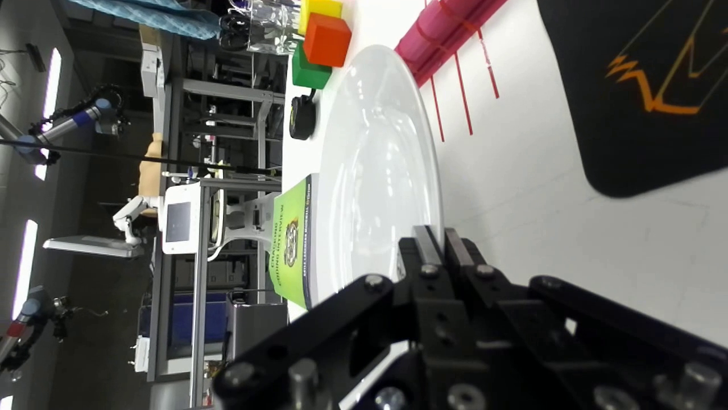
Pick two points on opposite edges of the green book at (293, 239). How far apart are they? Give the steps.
Actual size: about 18.0 cm
Edge pixels: (288, 299), (299, 183)
Size in the image = sqrt((299 - 288)^2 + (299 - 183)^2) = 117 px
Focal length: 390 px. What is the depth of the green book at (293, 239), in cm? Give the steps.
Depth = focal length * actual size / size in the image = 390 * 18.0 / 117 = 60.0 cm
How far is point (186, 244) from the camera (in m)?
2.108
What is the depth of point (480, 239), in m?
0.261
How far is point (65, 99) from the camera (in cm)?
482.9
